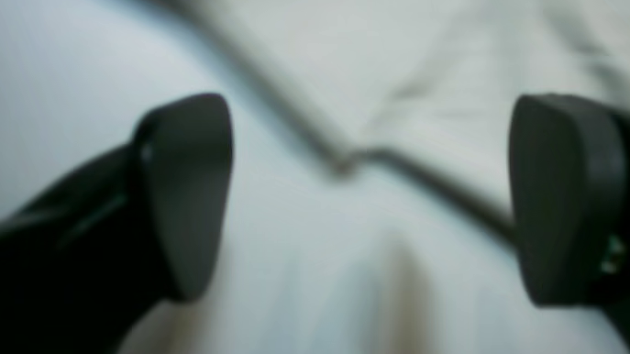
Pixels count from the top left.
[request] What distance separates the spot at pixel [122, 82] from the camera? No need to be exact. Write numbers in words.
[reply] eighteen centimetres
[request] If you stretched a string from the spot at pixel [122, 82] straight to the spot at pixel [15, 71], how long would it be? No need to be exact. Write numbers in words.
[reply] three centimetres
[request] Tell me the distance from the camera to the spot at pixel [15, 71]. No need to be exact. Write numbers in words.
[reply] seventeen centimetres
